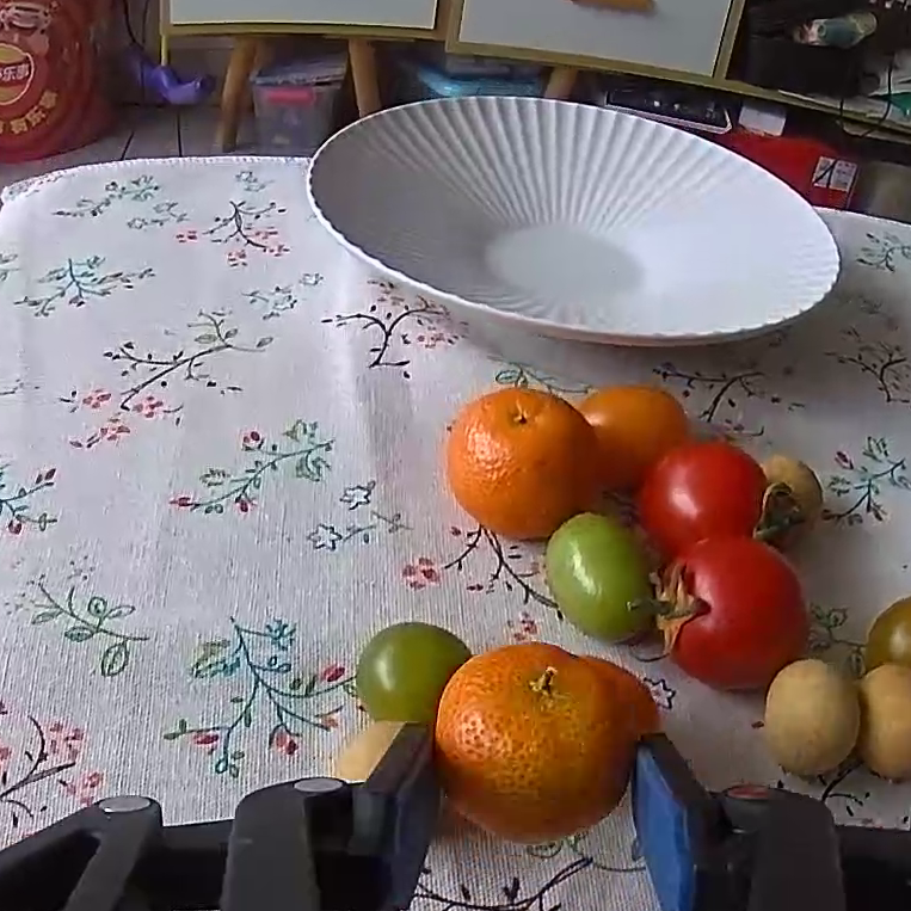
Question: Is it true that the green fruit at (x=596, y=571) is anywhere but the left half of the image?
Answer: yes

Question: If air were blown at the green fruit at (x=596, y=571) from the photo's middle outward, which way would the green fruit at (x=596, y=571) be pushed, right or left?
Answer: right

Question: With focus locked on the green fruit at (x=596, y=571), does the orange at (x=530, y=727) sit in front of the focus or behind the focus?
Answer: in front of the focus

